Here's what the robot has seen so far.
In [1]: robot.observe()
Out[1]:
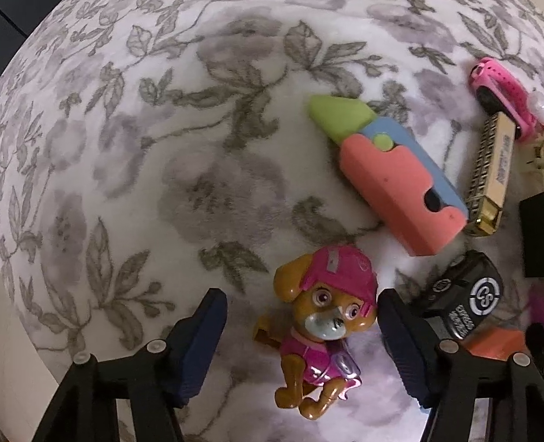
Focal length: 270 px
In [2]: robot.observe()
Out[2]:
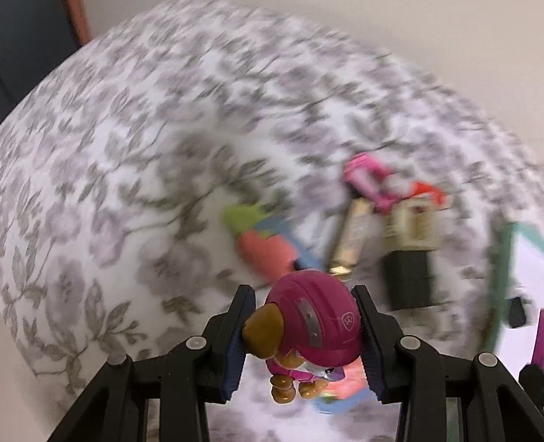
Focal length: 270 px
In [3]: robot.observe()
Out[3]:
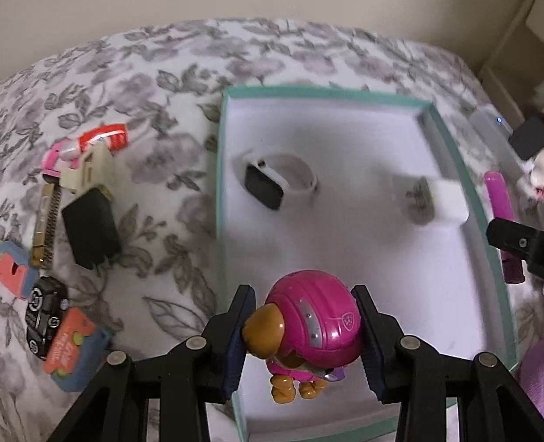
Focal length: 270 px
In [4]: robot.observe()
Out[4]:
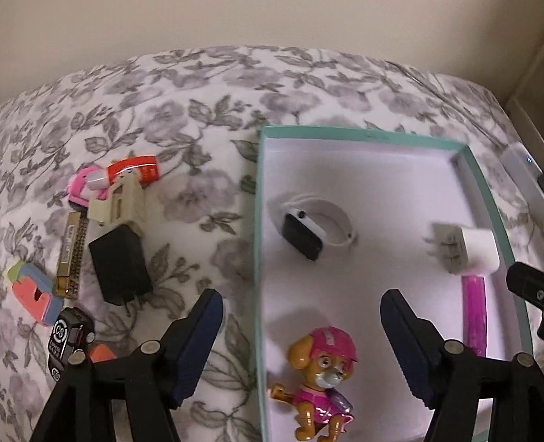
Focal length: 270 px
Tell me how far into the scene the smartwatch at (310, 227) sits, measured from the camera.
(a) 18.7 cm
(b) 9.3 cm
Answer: a
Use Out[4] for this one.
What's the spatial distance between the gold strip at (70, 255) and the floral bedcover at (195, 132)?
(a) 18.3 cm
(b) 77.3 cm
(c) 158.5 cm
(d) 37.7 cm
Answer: a
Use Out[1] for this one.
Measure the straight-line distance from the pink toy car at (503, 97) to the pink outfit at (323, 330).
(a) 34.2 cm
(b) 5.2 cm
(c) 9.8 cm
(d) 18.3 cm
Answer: d
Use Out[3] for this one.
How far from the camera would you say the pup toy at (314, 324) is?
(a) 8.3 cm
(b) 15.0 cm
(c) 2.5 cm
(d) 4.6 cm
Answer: a
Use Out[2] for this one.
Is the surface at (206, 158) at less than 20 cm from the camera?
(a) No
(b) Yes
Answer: a
